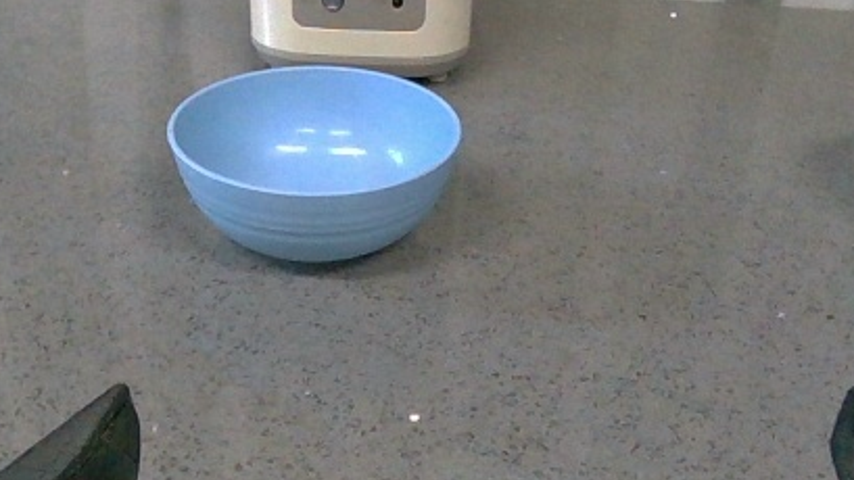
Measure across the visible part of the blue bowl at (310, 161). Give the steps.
Real size ≈ 11.4 cm
Edge pixels: (178, 164), (452, 164)
Size in pixels = 452 − 178 = 274 px
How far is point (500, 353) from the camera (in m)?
0.336
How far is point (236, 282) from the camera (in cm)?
37.2
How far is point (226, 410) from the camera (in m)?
0.304
